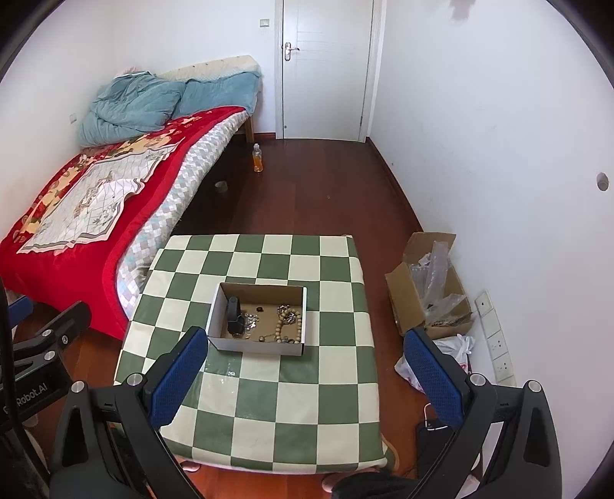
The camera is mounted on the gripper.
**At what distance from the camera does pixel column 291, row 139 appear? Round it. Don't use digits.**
Two hundred twenty-two centimetres

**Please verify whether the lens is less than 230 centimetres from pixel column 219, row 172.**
Yes

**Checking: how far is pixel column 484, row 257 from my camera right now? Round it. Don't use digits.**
Seventy-one centimetres

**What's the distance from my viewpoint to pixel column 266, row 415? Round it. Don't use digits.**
Thirty-six centimetres

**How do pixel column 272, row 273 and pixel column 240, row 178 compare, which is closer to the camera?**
Pixel column 272, row 273

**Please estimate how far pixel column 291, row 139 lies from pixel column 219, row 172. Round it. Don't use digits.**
Ninety-two centimetres

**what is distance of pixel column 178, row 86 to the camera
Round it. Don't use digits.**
One hundred forty-one centimetres

